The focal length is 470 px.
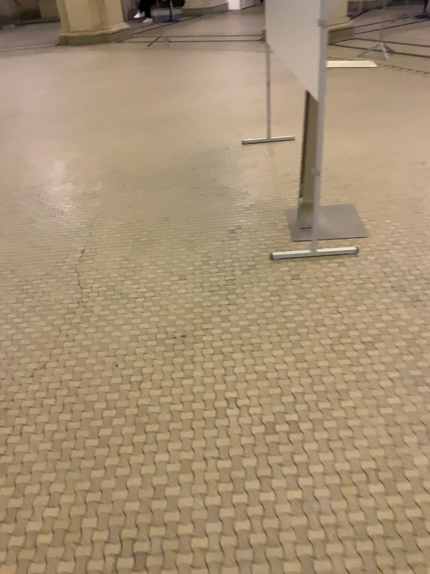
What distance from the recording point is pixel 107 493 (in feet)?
4.67

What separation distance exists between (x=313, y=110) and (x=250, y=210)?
0.73m

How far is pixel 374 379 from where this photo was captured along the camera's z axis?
1.71 m

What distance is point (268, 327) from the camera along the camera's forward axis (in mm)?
1989

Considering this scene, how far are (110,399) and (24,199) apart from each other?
2132mm

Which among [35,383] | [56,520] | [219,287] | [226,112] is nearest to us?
[56,520]

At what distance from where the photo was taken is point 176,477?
1445 mm

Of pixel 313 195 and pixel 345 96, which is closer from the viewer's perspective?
pixel 313 195

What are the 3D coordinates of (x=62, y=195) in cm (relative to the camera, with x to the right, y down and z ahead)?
(-107, -61, 336)

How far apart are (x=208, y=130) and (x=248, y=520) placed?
3631mm

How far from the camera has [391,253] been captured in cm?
239

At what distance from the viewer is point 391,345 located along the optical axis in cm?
184

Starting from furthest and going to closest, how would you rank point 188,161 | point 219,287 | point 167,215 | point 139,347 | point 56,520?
1. point 188,161
2. point 167,215
3. point 219,287
4. point 139,347
5. point 56,520

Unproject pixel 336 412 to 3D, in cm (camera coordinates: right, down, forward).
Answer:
(41, 44, 160)

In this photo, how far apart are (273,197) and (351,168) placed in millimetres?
698

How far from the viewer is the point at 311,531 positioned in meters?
1.28

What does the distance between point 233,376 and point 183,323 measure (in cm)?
39

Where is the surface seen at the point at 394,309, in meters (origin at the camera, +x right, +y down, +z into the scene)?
(0.77, 0.12, 2.02)

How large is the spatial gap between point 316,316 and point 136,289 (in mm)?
866

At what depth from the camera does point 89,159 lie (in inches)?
155

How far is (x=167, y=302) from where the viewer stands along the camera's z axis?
2.19m

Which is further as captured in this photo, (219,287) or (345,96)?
(345,96)

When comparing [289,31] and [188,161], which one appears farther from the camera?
[188,161]
